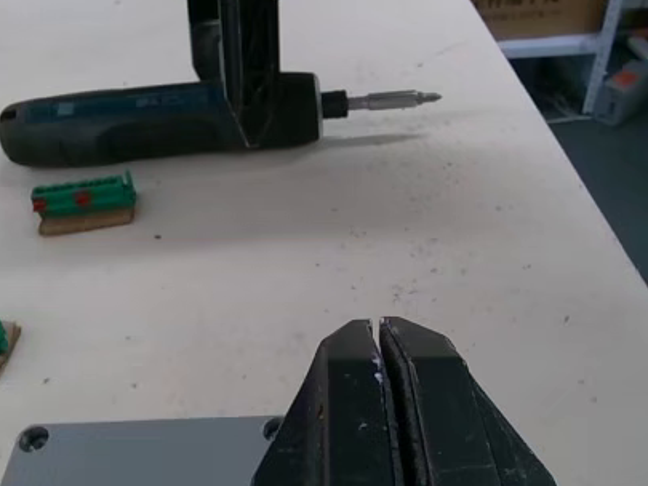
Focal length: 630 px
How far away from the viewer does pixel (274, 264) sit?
285 mm
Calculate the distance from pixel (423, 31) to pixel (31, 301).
325 mm
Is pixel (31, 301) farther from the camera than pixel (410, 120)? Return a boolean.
false
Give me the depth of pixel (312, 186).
327 mm
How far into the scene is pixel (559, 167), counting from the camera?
331 mm
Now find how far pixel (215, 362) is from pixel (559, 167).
205 mm
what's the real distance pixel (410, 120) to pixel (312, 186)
82 mm
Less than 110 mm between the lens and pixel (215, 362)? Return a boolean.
false
